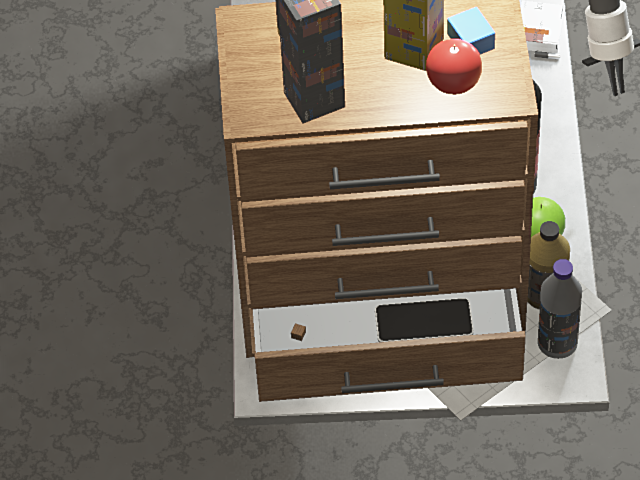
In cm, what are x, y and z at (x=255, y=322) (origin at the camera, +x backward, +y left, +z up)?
(-396.3, 10.1, -12.9)

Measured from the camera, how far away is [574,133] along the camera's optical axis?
4.313 metres

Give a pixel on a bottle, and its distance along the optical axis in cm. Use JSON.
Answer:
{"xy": [559, 312], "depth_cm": 393.5}

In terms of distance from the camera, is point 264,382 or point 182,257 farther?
point 182,257

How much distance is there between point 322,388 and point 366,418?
91 mm

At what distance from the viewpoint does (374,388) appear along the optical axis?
392.5 cm

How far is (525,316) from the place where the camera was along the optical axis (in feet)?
13.200

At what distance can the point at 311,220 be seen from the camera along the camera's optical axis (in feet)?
12.332

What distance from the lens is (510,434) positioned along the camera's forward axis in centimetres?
501.1

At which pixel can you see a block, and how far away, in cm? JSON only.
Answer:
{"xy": [472, 30], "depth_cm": 366.5}

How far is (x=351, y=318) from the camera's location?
160.71 inches

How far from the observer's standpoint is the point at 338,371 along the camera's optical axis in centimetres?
394.1

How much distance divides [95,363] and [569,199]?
51.40 inches

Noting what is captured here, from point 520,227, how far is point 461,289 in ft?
0.569

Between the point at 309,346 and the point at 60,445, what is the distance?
3.688 feet

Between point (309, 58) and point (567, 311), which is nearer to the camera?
point (309, 58)

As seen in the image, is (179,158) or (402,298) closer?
(402,298)

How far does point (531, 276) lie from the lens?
4.039 metres

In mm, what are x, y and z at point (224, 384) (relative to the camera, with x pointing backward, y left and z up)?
(-5104, 193, -292)
